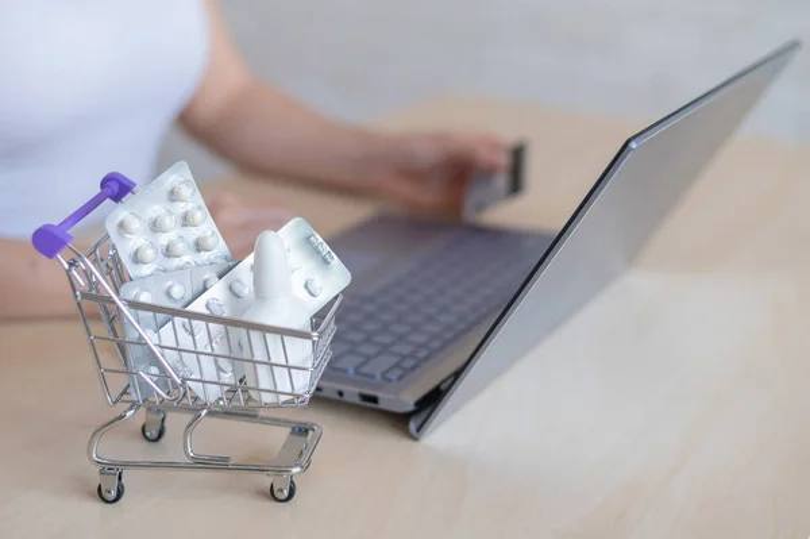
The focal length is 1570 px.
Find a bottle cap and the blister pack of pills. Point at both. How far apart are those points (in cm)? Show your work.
Bottle cap: at (270, 266), depth ≈ 61.6 cm
Blister pack of pills: at (240, 297), depth ≈ 63.6 cm
Gap across the image ≈ 1.9 cm
Depth gap = 63.6 - 61.6 = 2.0 cm
Straight-line distance = √(gap across the image² + depth gap²) = √(1.9² + 2.0²) = 2.8 cm
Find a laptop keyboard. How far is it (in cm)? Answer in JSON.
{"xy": [431, 303], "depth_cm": 83.6}
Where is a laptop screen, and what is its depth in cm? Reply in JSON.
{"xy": [610, 227], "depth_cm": 74.7}
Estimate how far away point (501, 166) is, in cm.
101.8
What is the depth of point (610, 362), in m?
0.789
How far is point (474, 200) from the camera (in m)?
1.006
